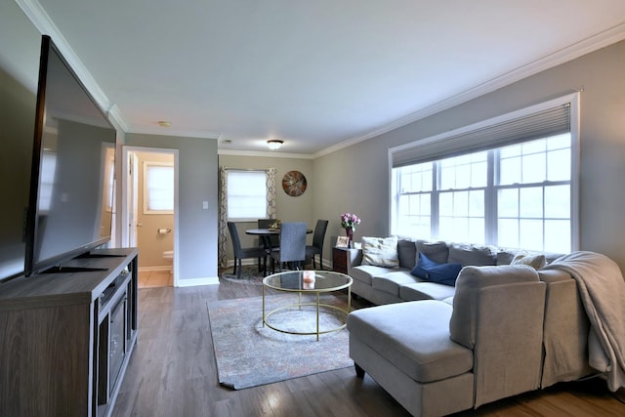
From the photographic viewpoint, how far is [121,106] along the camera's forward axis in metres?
3.81

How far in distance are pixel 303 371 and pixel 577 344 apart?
182 cm

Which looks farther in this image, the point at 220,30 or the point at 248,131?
the point at 248,131

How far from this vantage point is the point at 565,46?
7.95 feet

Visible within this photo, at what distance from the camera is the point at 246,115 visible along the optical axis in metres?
4.22

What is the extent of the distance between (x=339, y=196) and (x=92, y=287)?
5011 millimetres

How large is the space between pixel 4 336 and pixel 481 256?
10.9ft

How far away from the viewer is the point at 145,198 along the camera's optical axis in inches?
238

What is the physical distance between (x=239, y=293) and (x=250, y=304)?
0.59m

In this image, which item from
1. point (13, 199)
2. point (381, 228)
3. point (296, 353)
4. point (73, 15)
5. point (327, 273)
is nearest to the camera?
point (13, 199)

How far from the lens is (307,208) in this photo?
24.2ft

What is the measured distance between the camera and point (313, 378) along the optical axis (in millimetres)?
2285

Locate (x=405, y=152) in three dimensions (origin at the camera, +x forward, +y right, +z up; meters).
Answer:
(4.32, 1.26, 0.75)

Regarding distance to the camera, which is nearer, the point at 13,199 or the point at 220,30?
the point at 13,199

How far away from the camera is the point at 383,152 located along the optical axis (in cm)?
482

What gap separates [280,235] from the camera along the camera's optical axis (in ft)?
16.9

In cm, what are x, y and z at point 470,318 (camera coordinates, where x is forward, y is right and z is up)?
(177, 87, -61)

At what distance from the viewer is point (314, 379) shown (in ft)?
7.45

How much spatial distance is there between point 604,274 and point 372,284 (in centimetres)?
203

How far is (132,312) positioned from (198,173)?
8.87 ft

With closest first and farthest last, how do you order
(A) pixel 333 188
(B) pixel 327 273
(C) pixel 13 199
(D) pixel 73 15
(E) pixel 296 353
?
1. (C) pixel 13 199
2. (D) pixel 73 15
3. (E) pixel 296 353
4. (B) pixel 327 273
5. (A) pixel 333 188

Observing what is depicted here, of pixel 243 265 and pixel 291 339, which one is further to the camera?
pixel 243 265

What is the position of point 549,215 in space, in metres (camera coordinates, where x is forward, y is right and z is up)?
(2.78, 2.05, -0.06)
